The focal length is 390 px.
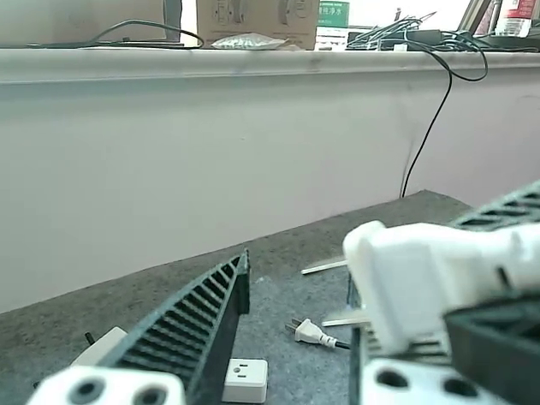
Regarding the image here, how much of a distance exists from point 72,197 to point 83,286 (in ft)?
0.38

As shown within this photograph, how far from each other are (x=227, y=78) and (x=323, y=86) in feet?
0.53

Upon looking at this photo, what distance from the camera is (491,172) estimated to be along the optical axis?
2.879ft

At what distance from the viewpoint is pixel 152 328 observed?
0.10 m

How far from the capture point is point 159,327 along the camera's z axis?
0.10m

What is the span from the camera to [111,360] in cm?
8.5

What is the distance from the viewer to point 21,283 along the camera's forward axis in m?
0.45

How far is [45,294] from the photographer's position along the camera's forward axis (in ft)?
1.52

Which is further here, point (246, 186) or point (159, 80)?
point (246, 186)

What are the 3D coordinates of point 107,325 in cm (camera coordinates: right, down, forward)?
(-19.4, 14.7, 46.1)

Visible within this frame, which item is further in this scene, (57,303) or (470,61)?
(470,61)

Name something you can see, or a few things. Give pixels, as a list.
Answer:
- held plug [416,278]

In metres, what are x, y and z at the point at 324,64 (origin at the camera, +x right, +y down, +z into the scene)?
(0.079, -0.198, 0.557)

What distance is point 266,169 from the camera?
0.59 metres

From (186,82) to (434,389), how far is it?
0.46m

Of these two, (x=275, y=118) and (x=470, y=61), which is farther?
(x=470, y=61)

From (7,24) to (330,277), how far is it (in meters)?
0.52

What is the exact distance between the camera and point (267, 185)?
594 mm
